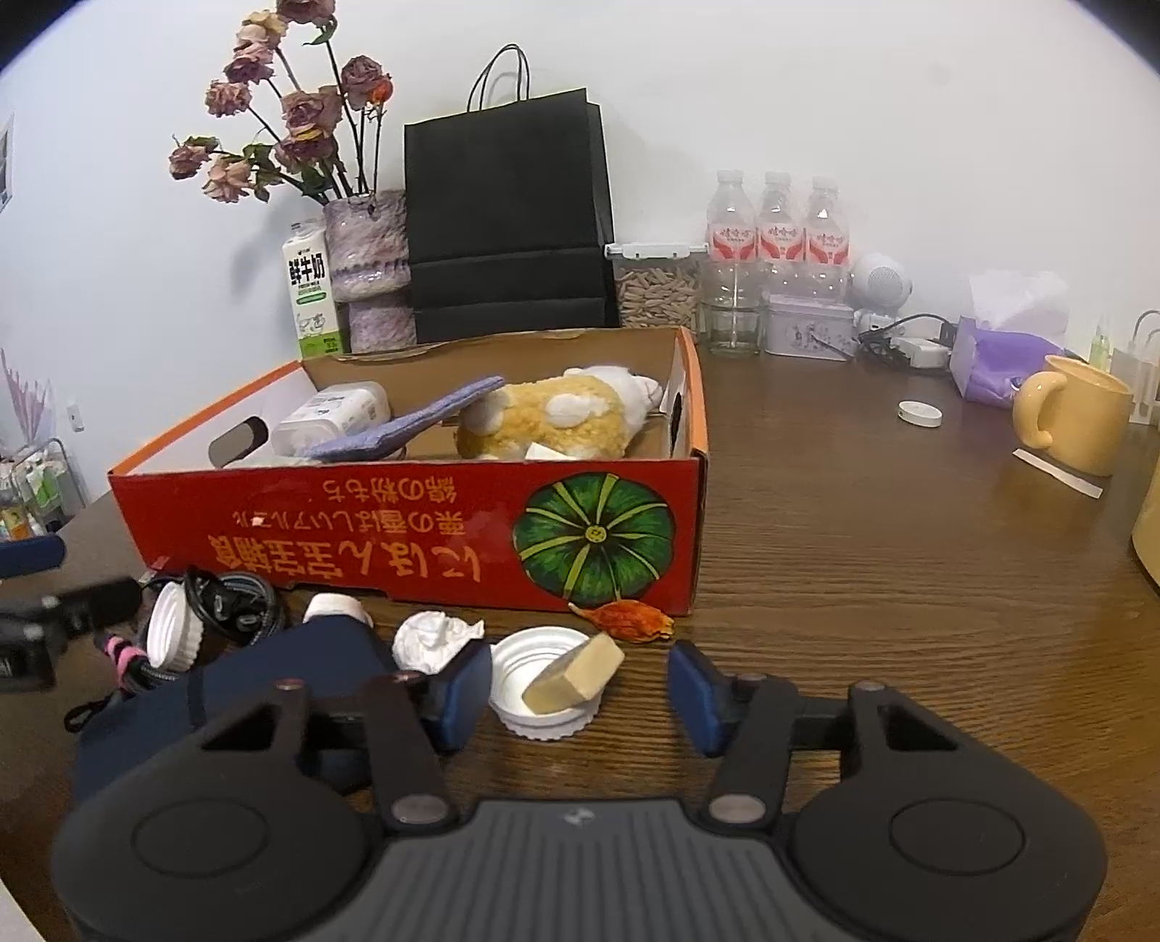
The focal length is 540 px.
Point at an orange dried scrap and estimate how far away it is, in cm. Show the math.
Pixel: (626, 619)
Edge pixels: (580, 617), (674, 625)
Apparent size = sqrt((674 - 580)^2 + (625 - 617)^2) = 94 px
Physical size ≈ 3.8 cm
Depth = focal length * physical size / apparent size = 540 * 3.8 / 94 = 21.8 cm
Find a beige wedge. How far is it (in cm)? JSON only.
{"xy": [576, 674], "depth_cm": 15.3}
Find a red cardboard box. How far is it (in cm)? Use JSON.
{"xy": [407, 536], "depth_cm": 20.8}
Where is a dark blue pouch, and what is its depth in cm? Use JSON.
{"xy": [289, 666], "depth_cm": 16.0}
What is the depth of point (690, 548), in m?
0.193
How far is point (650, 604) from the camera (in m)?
0.211
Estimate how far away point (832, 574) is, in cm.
23.1
